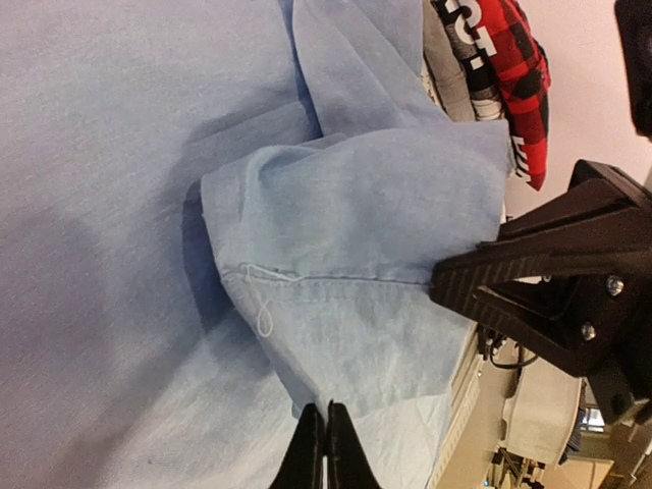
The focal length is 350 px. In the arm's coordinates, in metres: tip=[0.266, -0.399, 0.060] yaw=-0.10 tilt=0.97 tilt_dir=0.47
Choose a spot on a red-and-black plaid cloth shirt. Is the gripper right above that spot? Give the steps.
Red-and-black plaid cloth shirt: pixel (512, 51)
Spot straight below the gripper: (224, 374)
Offset right in the picture ≈ 0.254 m
Offset up in the picture ≈ 0.240 m
Picture right, in the arm's axes = (cos(yaw), sin(yaw)) = (cos(-0.10), sin(-0.10)) = (0.995, -0.100)
Picture up, in the arm's axes = (-sin(yaw), cos(yaw)) = (0.100, 0.995)
Move = offset right × picture right + offset up × picture up = 0.254 × (0.995, -0.100) + 0.240 × (0.100, 0.995) = (0.277, 0.213) m
Target = tip + move = (0.266, -0.399) + (0.277, 0.213) = (0.543, -0.186) m
Distance to move = √(0.277² + 0.213²) = 0.349 m
Lined up (within 0.02 m)? 0.349 ≥ 0.02, so no
